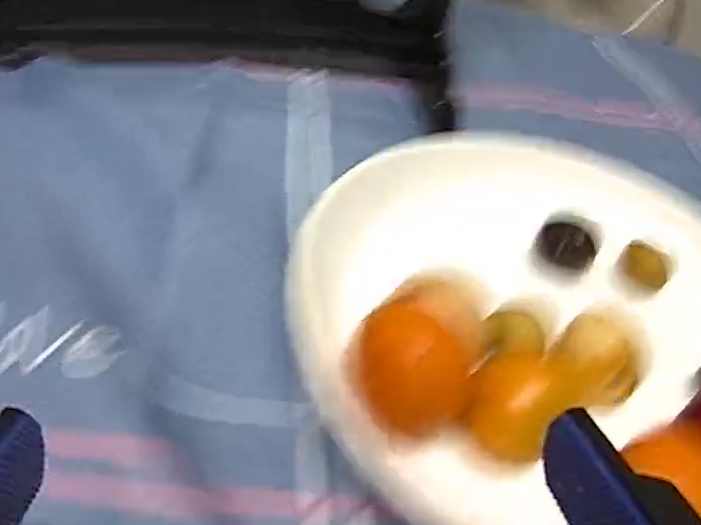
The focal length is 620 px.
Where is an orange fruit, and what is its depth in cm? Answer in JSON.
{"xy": [411, 366], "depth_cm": 17.9}
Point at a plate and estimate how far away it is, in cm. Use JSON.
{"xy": [462, 202], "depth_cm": 30.3}
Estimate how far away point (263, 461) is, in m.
0.201
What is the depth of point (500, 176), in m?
0.314
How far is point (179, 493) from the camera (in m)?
0.175
